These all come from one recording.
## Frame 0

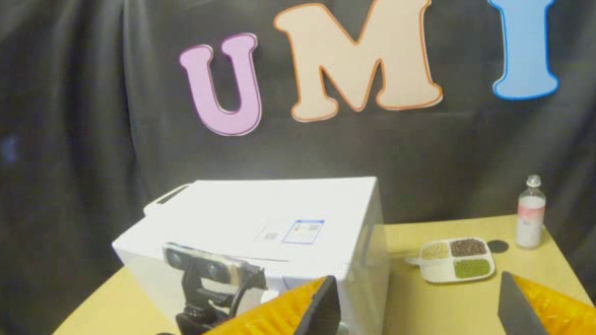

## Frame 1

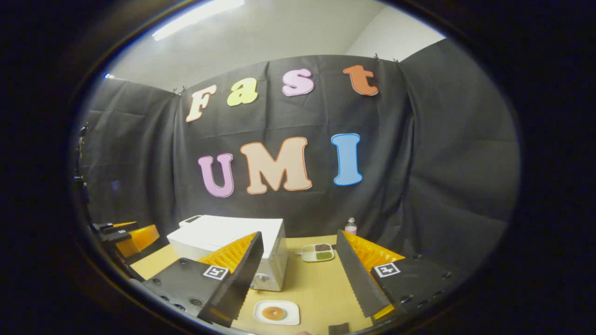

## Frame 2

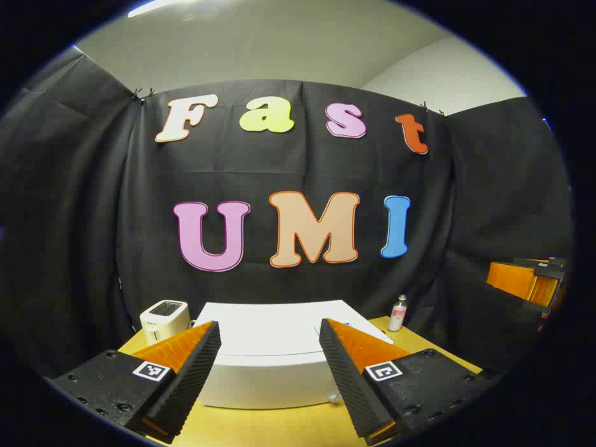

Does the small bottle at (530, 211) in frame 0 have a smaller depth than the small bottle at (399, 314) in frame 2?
Yes.
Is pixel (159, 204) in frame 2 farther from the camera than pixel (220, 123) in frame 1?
No.
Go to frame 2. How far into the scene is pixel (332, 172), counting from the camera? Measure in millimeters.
752 millimeters.
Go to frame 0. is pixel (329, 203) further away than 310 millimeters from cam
Yes.
